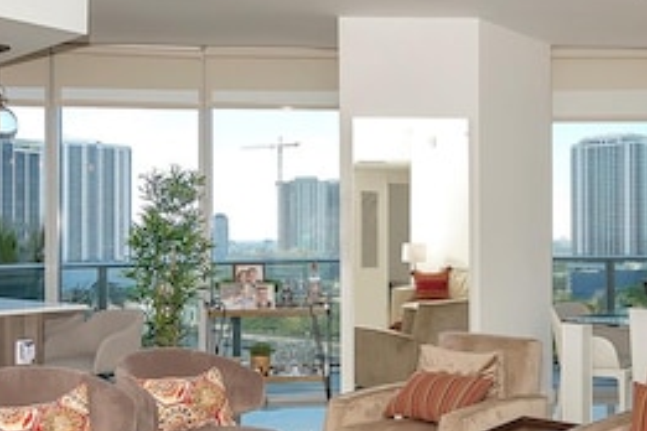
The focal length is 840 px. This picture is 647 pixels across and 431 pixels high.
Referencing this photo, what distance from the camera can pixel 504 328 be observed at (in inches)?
229

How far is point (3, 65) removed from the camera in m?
6.42

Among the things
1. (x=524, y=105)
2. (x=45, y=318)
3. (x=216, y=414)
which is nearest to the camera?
(x=216, y=414)

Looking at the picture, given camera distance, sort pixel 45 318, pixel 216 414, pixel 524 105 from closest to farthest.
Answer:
pixel 216 414
pixel 45 318
pixel 524 105

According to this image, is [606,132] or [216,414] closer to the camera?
[216,414]

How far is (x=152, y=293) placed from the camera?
6.10 meters

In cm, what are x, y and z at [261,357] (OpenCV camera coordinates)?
(-45, 108, 635)

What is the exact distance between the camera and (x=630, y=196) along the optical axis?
6665mm

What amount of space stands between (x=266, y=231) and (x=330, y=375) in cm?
126

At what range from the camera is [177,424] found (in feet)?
11.7

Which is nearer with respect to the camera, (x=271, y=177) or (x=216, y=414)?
(x=216, y=414)

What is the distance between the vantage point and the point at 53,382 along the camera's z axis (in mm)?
3385

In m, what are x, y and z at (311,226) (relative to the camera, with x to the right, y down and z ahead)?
(-0.08, 0.10, 6.83)

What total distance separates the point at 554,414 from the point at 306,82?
10.4ft

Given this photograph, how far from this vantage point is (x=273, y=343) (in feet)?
21.8

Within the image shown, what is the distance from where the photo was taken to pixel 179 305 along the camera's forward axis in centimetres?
610

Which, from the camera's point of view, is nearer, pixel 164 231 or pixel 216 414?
pixel 216 414

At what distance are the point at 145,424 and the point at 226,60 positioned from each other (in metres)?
3.91

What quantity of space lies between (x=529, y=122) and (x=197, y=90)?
257 cm

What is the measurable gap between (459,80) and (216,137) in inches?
83.0

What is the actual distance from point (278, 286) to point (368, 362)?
141cm

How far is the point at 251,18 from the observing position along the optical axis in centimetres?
580

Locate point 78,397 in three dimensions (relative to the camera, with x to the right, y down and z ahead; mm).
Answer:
(-926, 702, 3298)
